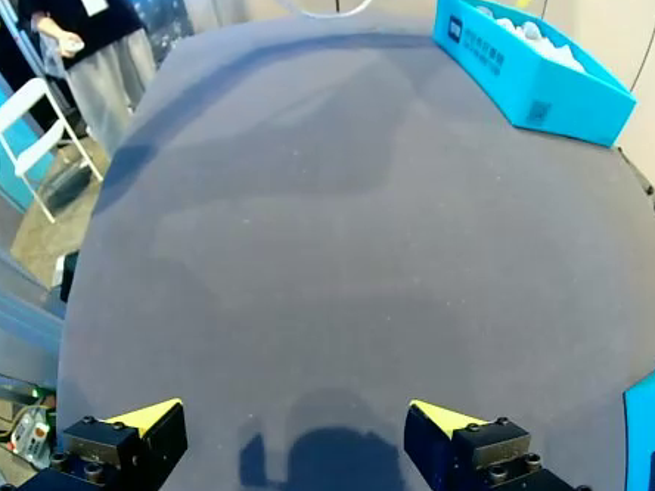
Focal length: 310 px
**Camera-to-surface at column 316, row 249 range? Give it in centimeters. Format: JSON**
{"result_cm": 29.9}

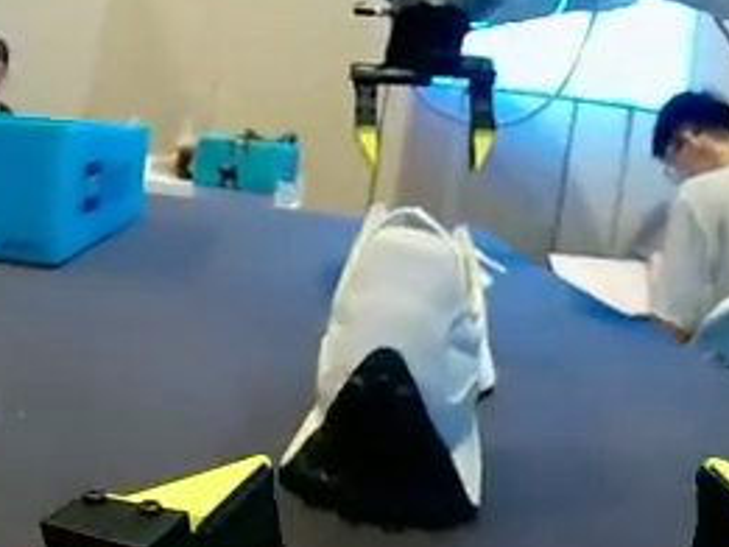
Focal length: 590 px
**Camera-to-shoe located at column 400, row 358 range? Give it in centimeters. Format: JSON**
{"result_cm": 22.5}

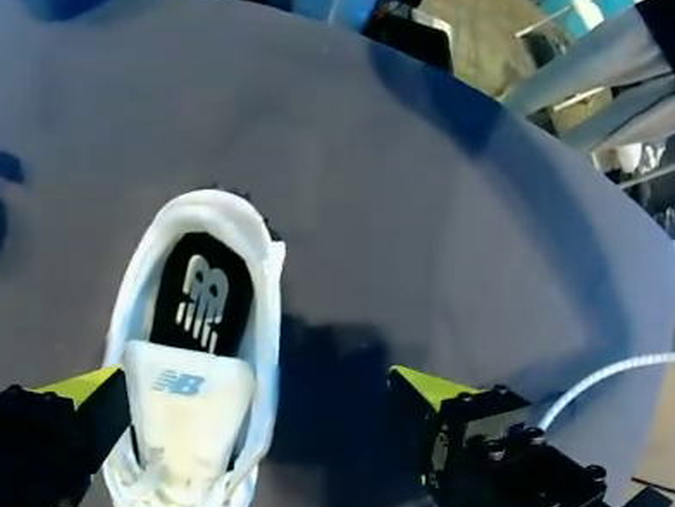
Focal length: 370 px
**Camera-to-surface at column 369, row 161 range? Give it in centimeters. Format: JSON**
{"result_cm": 30.2}

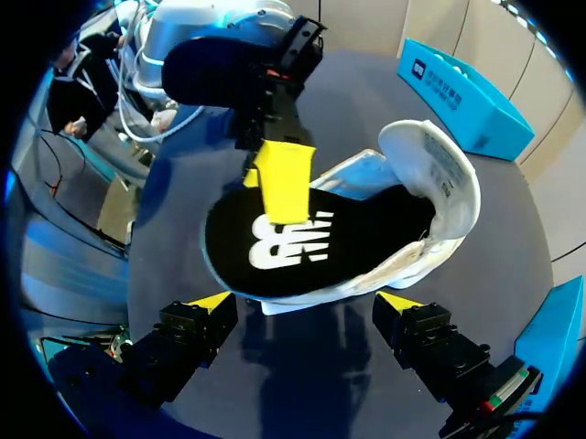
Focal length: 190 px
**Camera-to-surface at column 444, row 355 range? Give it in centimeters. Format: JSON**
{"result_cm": 4.4}

